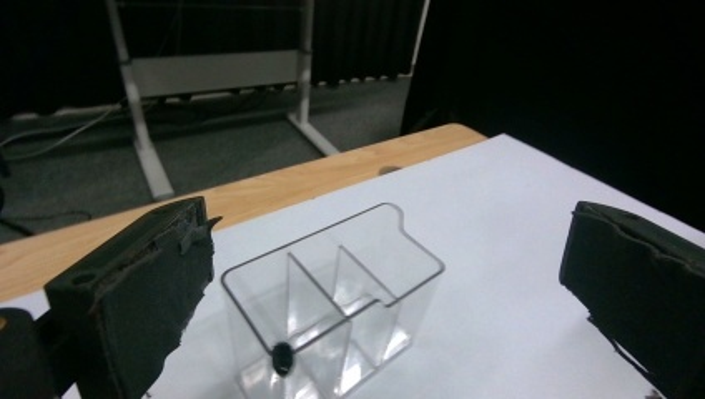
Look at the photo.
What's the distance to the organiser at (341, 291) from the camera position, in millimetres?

About 250 millimetres from the camera.

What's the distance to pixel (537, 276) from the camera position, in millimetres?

About 363 millimetres from the camera.

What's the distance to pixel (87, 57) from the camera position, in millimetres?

About 1655 millimetres from the camera.

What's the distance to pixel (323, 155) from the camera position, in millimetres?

About 1702 millimetres from the camera.

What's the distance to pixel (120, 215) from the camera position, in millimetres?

About 384 millimetres from the camera.

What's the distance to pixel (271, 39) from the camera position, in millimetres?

About 1863 millimetres from the camera.

